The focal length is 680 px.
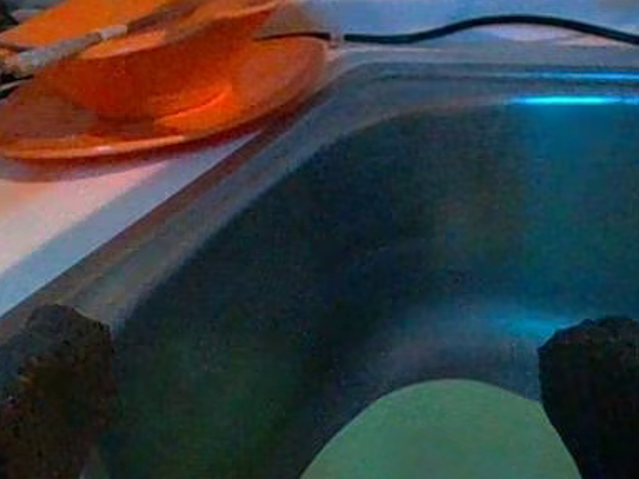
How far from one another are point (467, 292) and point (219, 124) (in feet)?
0.603

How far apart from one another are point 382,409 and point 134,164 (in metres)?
0.195

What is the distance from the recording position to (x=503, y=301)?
421 mm

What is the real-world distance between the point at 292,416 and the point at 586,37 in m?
0.297

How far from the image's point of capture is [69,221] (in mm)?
310

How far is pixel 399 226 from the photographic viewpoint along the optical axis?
15.77 inches

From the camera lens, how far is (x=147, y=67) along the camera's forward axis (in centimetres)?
36.1

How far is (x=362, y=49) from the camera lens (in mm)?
494

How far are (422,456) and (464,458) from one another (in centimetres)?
2.2

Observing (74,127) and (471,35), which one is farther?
(471,35)

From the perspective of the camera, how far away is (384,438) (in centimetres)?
36.4

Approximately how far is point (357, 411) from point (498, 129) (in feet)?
0.589

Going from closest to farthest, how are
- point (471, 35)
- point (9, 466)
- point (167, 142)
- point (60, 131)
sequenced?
point (9, 466) < point (167, 142) < point (60, 131) < point (471, 35)

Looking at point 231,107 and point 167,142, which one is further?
point 231,107

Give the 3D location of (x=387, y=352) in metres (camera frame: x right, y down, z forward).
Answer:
(0.042, 0.069, 0.407)

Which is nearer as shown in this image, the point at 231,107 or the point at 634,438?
the point at 634,438

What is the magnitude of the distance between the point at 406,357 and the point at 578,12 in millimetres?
242

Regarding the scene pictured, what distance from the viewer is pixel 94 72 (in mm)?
357

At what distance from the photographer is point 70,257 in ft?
0.908

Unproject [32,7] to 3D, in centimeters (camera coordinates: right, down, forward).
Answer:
(-27.9, -22.5, 64.8)

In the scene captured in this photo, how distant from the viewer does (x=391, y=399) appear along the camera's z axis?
38.6 cm

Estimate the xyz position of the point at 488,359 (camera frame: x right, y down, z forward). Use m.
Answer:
(0.103, 0.074, 0.411)

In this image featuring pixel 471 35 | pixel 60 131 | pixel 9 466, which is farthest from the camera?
pixel 471 35
